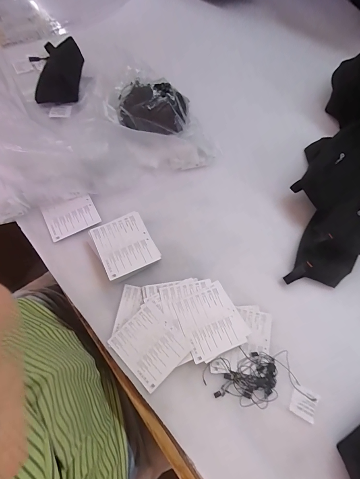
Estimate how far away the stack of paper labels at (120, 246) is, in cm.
45.7
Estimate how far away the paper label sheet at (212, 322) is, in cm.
43.0
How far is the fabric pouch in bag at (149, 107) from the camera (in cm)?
54.5
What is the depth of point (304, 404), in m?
0.403
